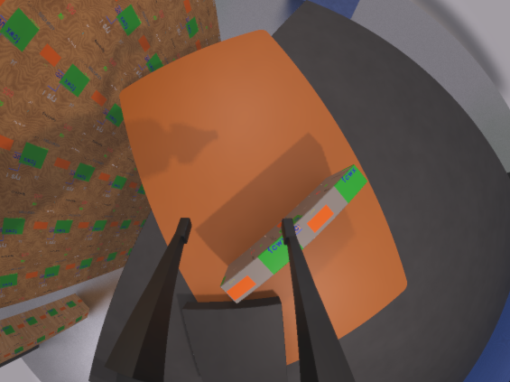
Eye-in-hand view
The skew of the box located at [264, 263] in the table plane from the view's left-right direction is 41°.
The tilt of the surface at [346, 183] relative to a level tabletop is 0°.
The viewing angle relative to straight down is 6°.
